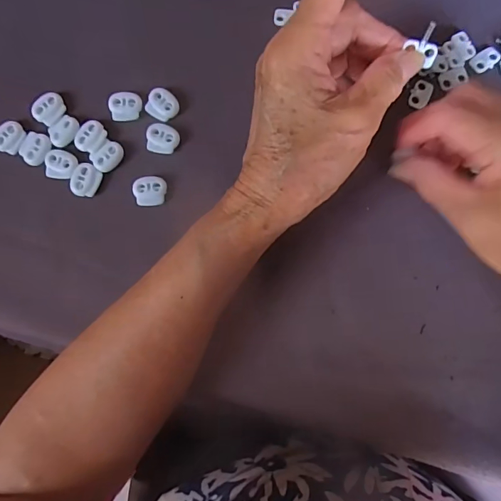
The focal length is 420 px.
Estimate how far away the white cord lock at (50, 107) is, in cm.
29.0
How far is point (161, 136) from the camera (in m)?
0.284
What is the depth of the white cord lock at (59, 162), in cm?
28.9
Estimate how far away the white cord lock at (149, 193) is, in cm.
28.5
